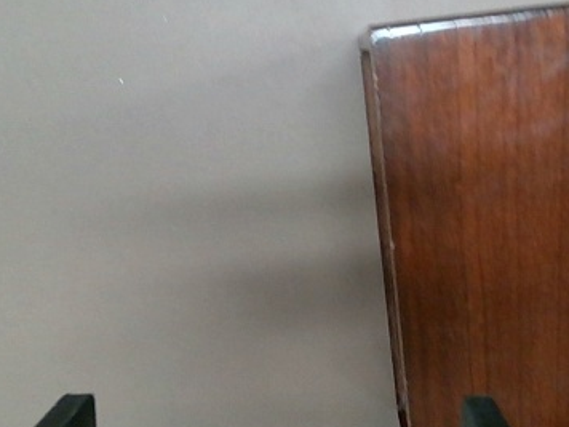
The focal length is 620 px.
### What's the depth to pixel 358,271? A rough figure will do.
The camera is 22 in from pixel 358,271.

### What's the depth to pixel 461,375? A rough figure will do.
The camera is 13 in from pixel 461,375.

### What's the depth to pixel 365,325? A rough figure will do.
The camera is 22 in from pixel 365,325.

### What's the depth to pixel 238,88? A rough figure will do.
The camera is 20 in from pixel 238,88.

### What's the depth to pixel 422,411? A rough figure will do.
The camera is 14 in from pixel 422,411.

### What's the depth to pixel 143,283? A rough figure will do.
The camera is 22 in from pixel 143,283.

